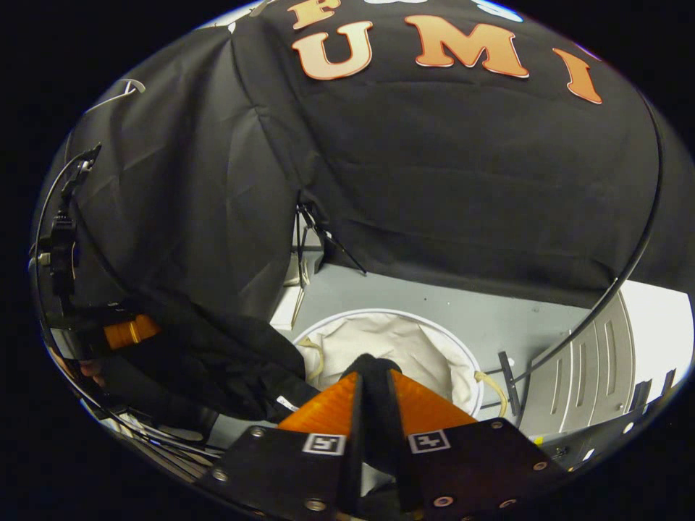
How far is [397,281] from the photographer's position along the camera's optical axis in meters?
1.052

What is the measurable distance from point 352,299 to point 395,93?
3.131ft

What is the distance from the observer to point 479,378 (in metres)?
0.301

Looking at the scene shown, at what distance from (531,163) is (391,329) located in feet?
2.421

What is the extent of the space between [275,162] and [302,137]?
163 millimetres

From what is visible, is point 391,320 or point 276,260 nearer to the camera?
point 391,320

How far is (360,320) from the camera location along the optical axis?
1.588ft

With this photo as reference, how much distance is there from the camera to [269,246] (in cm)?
109.4

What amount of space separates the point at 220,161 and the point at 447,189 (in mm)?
927

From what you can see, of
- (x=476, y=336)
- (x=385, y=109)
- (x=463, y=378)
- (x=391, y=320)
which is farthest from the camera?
(x=476, y=336)

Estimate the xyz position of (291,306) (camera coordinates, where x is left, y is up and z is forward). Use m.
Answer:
(0.274, -0.250, 1.079)

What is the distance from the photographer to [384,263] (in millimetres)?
1082

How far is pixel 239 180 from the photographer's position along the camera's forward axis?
86.4 centimetres

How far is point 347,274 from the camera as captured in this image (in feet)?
3.766

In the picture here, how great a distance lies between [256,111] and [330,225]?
0.690 metres

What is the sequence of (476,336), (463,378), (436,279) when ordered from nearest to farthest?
(463,378) < (476,336) < (436,279)

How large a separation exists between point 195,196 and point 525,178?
1288 mm

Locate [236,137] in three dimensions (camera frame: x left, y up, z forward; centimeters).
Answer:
(46.2, 56.5, 73.8)

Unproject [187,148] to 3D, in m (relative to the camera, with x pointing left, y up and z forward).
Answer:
(0.718, 0.558, 0.727)

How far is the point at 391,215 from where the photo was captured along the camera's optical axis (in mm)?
913

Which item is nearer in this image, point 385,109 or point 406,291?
point 385,109

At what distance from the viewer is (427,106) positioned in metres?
0.556

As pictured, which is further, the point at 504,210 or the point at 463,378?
the point at 504,210
